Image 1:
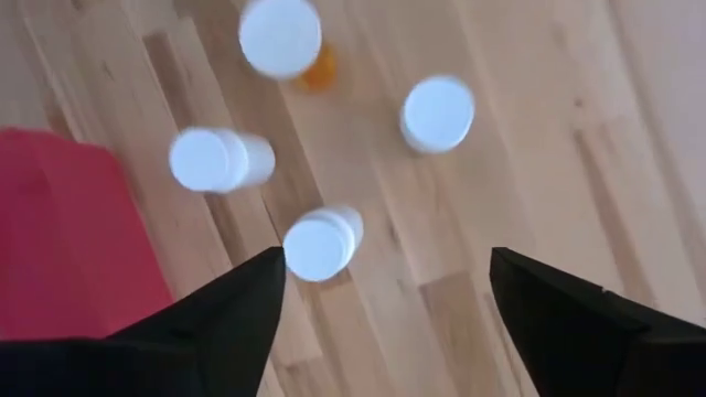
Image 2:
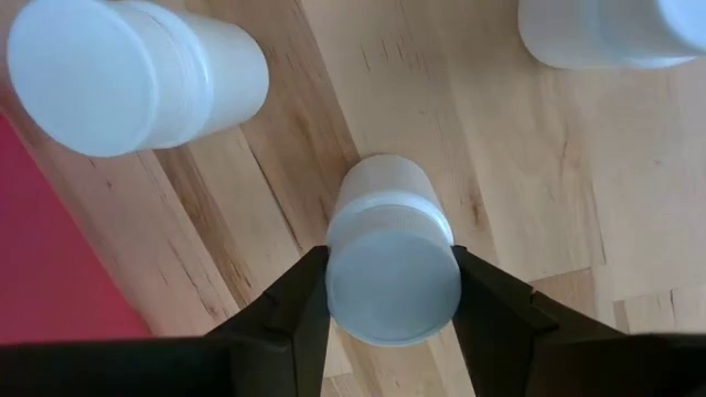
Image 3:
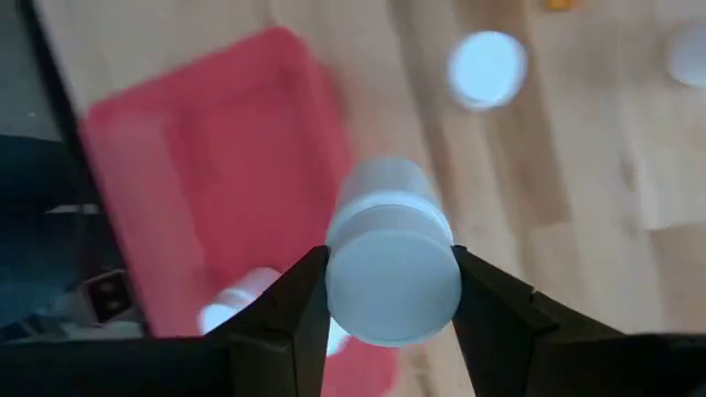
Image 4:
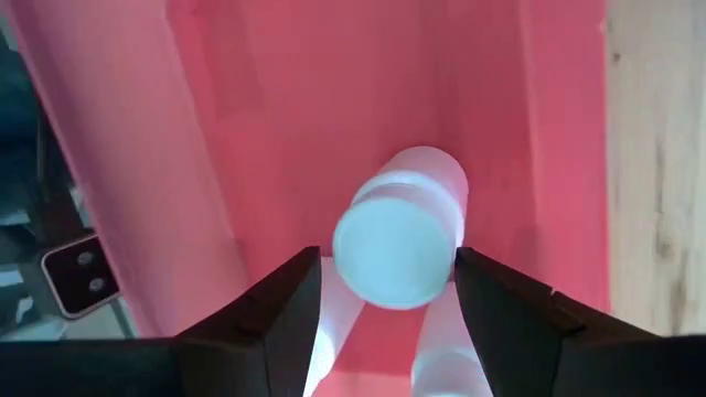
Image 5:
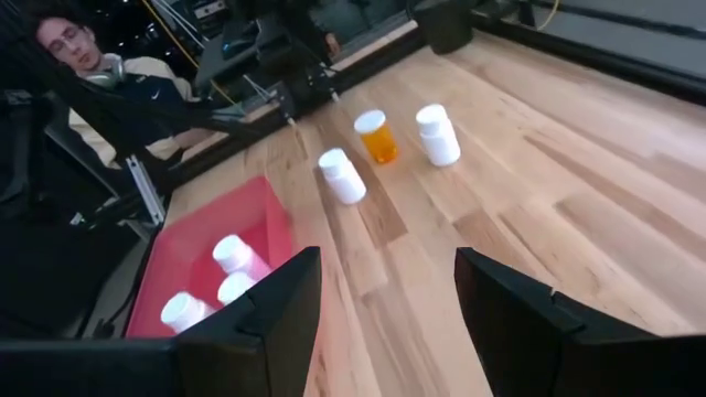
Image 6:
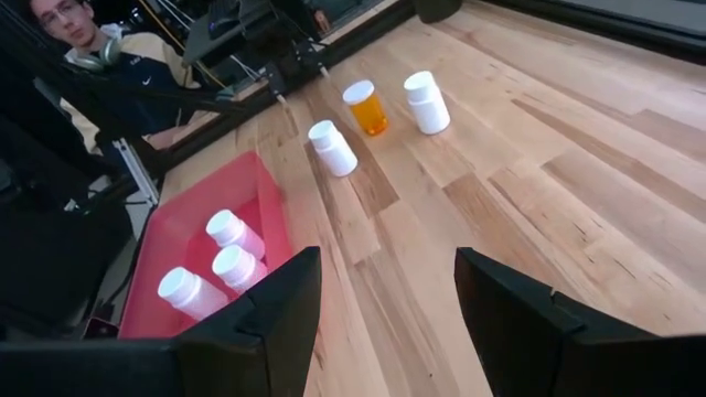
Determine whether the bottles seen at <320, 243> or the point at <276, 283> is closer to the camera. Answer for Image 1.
The point at <276, 283>

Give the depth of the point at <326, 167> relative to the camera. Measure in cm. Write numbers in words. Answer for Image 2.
Sixteen centimetres

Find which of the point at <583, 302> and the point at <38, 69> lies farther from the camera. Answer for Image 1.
The point at <38, 69>

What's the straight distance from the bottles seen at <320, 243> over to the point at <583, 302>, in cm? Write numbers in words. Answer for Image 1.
Fourteen centimetres

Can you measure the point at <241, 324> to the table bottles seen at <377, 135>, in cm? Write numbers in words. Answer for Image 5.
Forty-four centimetres

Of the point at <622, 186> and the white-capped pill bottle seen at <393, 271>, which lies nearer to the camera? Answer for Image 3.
The white-capped pill bottle seen at <393, 271>

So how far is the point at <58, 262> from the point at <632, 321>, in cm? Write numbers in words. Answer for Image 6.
Two hundred seventy-four centimetres

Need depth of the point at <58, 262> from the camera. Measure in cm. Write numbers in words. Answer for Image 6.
Two hundred twelve centimetres

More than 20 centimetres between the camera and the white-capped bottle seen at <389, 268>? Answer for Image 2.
No

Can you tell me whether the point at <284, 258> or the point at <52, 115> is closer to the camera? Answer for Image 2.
The point at <52, 115>

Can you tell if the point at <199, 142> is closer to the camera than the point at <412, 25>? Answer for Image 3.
No

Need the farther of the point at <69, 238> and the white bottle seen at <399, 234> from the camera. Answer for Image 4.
The point at <69, 238>

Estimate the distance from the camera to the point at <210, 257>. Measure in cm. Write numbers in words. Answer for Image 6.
Fifty centimetres

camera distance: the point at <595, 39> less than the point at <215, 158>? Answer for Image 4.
Yes

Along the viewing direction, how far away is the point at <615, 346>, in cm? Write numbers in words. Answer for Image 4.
Five centimetres

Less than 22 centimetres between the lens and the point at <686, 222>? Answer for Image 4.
Yes

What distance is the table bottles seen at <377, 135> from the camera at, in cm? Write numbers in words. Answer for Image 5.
Forty-nine centimetres

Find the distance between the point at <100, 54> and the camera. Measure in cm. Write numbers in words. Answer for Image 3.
Thirty-three centimetres

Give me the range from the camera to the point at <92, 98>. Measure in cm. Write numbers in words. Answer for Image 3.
Thirty-five centimetres

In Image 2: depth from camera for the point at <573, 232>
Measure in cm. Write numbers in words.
Fifteen centimetres

